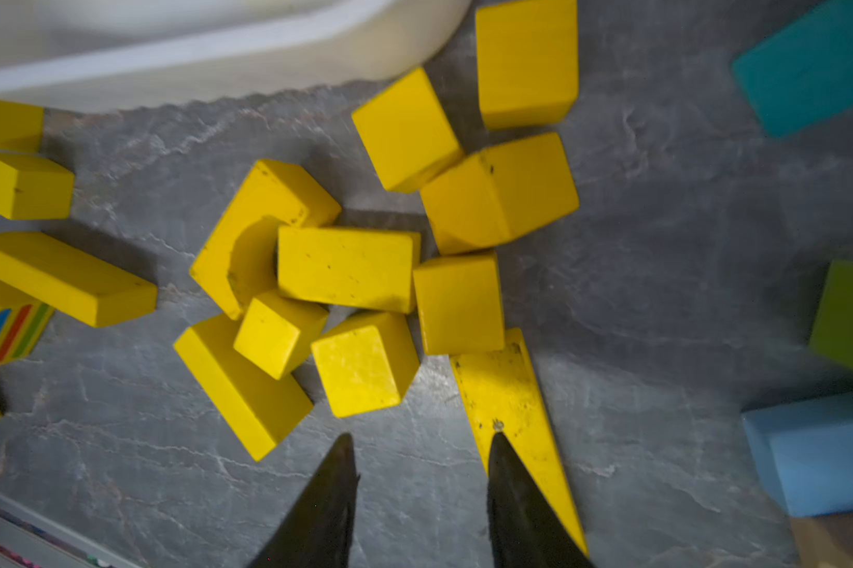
Prompt: up or down in the picture so the gripper points at the yellow block at column 527, row 31
Answer in JSON.
Response: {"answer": "up"}

Prompt: how far ahead of the gripper tips is the white tub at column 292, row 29 along its axis
Report lengths in cm. Answer in JSON.
Response: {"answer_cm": 4}

Prompt: How far away from the fingertips is the light blue block at column 831, row 449 (cm)? Answer in JSON.
Response: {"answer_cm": 13}

Prompt: how much further forward from the gripper tips to the yellow block at column 527, row 31
Report lengths in cm. Answer in JSON.
Response: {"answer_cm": 6}

Prompt: left/right distance from the fingertips to the white tub
Report lengths in cm. Answer in JSON. Positive means left.
Response: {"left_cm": 3}

